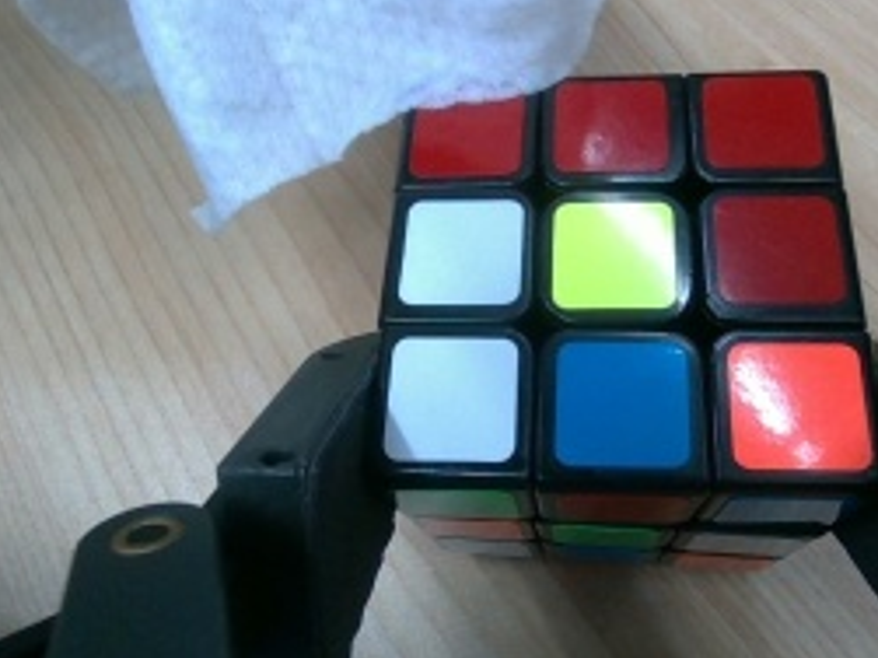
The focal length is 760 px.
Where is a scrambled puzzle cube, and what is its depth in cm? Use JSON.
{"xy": [617, 309], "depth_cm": 7.7}
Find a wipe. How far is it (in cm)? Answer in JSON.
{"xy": [337, 22], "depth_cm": 10.2}
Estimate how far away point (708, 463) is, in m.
0.070
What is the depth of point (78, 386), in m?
0.161
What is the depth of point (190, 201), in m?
0.179
